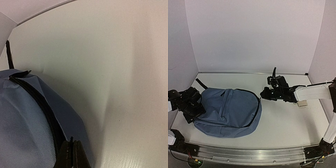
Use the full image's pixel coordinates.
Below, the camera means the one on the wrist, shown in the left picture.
What's the range from the camera to the zipper at pixel (40, 105)?
[A] 14 cm [B] 7 cm [C] 4 cm
[A]
Checking: how far is pixel (164, 28) from my camera right now?
[A] 28 cm [B] 13 cm [C] 19 cm
[C]
Guess how far pixel (5, 66) is from the lens.
[A] 209 cm [B] 449 cm [C] 45 cm [D] 97 cm
[C]
Distance between pixel (126, 63) and the zipper at pixel (40, 105) please
[A] 24 cm [B] 16 cm
[B]
When you look at this photo, can you tell me which of the two, pixel (102, 85) or pixel (132, 106), is positioned farther away from the camera that took it?
[A] pixel (102, 85) [B] pixel (132, 106)
[A]
Quick one: pixel (99, 6) nearer the lens than pixel (11, 26)?
[A] Yes [B] No
[A]
